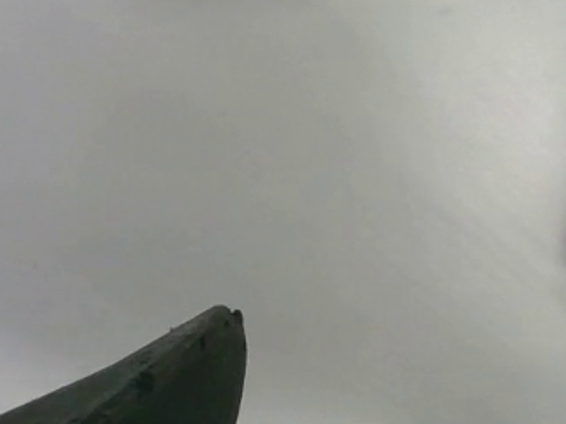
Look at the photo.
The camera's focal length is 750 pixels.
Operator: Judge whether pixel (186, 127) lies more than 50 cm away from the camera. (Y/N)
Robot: N
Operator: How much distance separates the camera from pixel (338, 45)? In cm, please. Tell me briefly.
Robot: Roughly 27.4 cm.
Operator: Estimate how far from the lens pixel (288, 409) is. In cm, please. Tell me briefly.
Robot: 28.0 cm, roughly.
